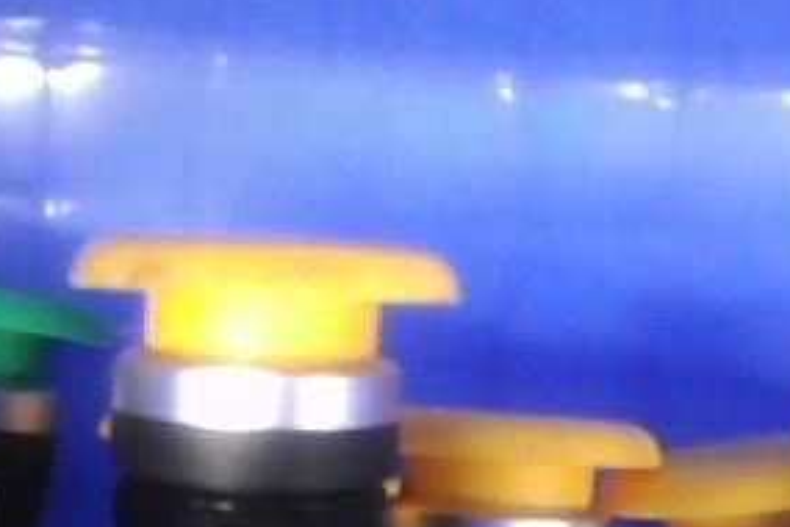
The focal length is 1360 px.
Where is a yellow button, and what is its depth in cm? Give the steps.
Pixel: (234, 300)
Endpoints: (262, 364), (265, 239)
Size in pixels = √((265 − 262)² + (364 − 239)²) = 125 px
Real size ≈ 1.2 cm
Distance = focal length × real size / size in pixels = 1360 × 1.2 / 125 = 13.1 cm
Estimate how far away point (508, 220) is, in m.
0.195
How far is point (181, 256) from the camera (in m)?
0.128
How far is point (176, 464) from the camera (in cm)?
13.3
